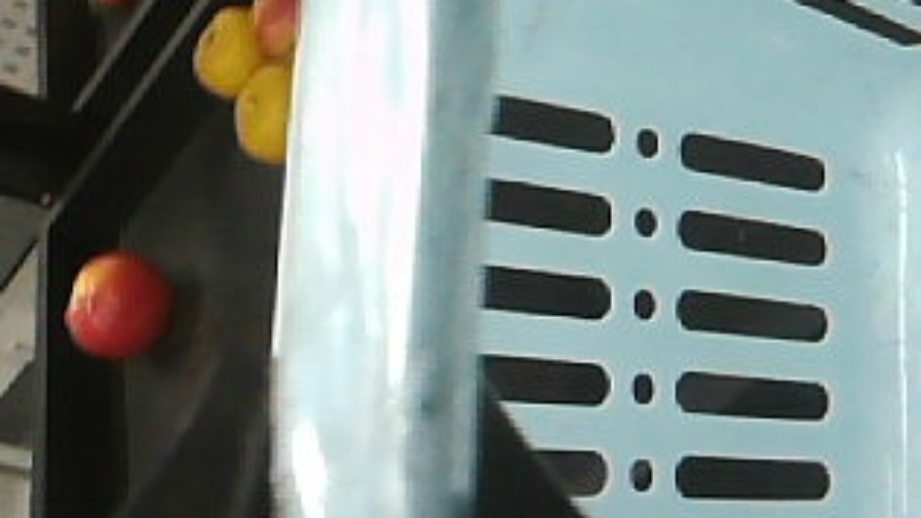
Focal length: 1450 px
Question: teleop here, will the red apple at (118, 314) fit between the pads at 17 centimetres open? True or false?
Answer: True

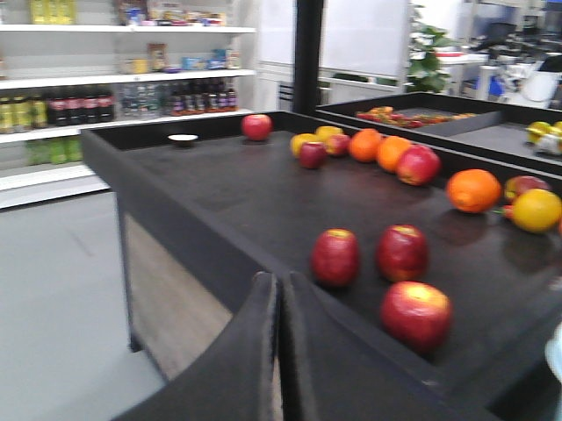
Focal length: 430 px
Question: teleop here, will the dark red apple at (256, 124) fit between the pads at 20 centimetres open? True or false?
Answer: True

